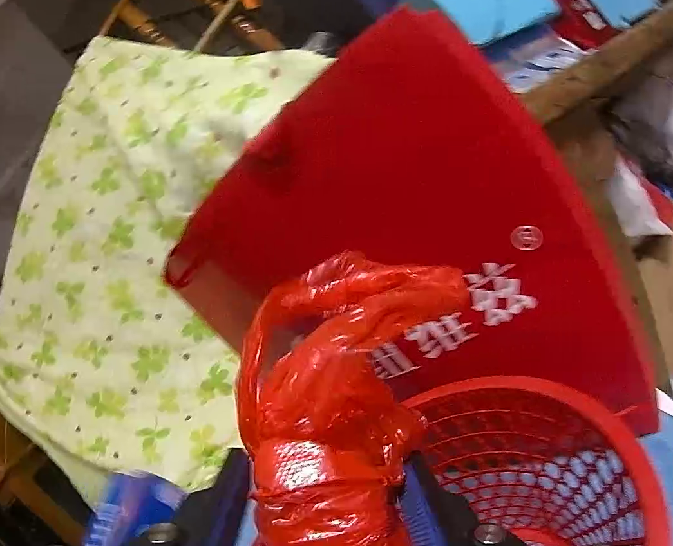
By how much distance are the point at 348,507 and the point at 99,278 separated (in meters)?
1.187

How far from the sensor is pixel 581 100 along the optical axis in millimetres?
404

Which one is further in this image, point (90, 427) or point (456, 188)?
point (90, 427)

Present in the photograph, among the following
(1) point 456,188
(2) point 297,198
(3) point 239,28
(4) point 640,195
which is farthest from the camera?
(3) point 239,28

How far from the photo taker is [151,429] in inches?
37.18

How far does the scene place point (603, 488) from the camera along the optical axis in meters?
0.143

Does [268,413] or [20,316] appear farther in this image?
[20,316]

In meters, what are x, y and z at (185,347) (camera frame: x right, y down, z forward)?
(-0.423, 0.199, 1.043)

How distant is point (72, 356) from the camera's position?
1003 mm

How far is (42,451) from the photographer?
96.4cm

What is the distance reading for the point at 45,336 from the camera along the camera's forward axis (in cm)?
100.4

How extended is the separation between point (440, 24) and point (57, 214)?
127.4 cm

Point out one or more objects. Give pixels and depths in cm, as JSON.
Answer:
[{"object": "red plastic bag", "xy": [328, 445], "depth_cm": 9.1}, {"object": "basket", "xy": [635, 477], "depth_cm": 10.3}]

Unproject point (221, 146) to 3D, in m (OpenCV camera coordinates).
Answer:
(-0.205, -0.239, 0.685)

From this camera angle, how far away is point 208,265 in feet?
0.852

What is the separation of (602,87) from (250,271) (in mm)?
518

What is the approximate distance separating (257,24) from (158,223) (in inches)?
32.90

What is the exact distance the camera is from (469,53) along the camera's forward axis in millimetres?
175
